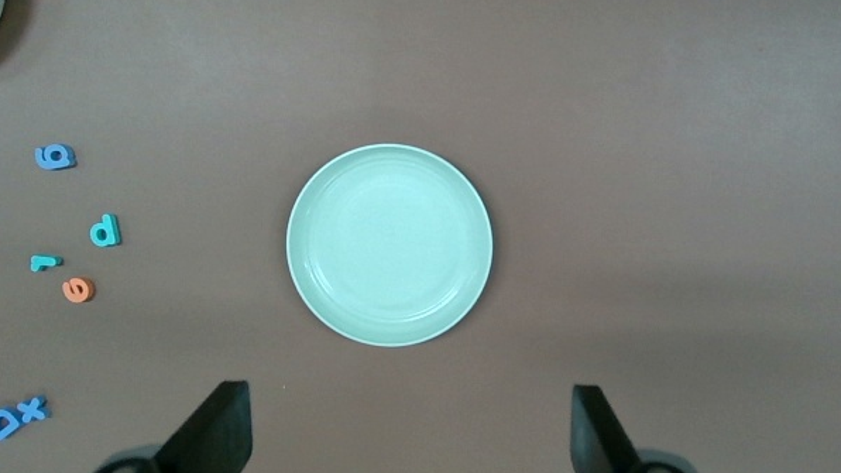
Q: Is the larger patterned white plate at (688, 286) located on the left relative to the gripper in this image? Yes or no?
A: There isn't a larger patterned white plate in this view.
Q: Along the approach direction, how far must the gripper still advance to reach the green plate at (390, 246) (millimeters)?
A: Still 384 millimetres.
